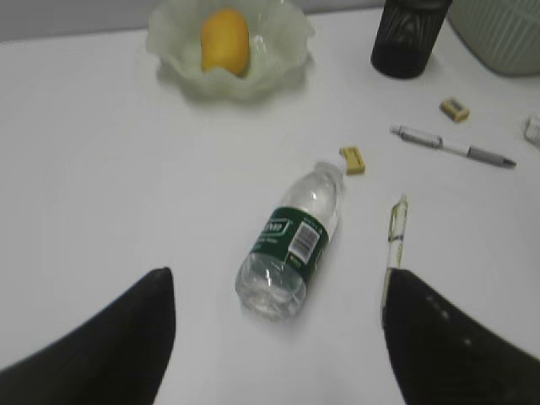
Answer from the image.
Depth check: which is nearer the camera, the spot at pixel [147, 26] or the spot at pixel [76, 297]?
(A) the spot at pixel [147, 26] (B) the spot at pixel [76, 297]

(B)

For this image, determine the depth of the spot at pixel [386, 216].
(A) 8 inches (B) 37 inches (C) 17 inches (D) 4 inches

(C)

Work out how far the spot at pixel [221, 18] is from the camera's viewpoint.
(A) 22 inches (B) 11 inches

(A)

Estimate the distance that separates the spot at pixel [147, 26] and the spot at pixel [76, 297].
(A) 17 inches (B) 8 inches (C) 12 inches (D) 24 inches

(A)

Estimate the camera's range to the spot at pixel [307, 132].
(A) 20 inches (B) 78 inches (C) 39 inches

(A)

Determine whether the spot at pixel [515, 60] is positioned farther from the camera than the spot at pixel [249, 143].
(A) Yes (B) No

(A)

